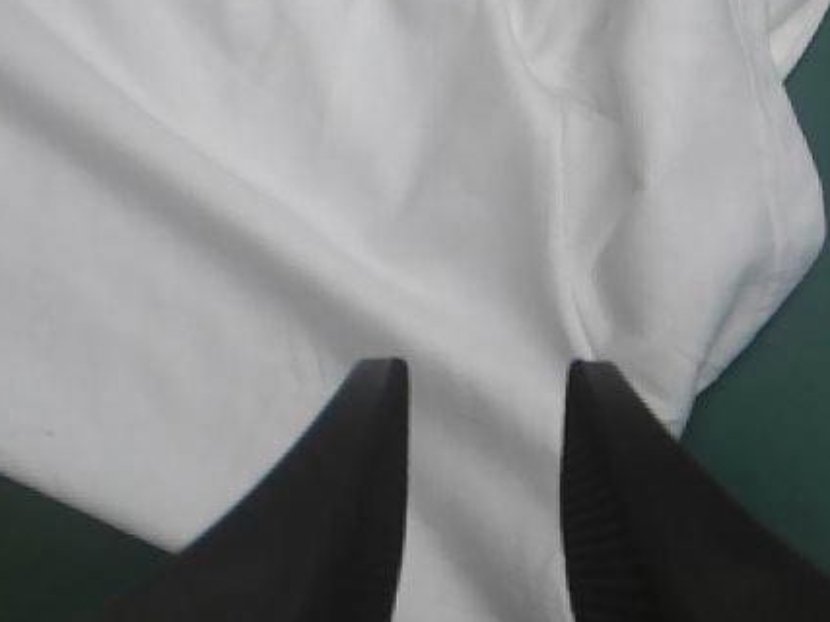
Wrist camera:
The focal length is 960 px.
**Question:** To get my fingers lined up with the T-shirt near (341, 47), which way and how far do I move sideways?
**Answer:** I'd say 4.8 cm left.

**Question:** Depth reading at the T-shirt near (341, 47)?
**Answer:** It's about 33.3 cm away.

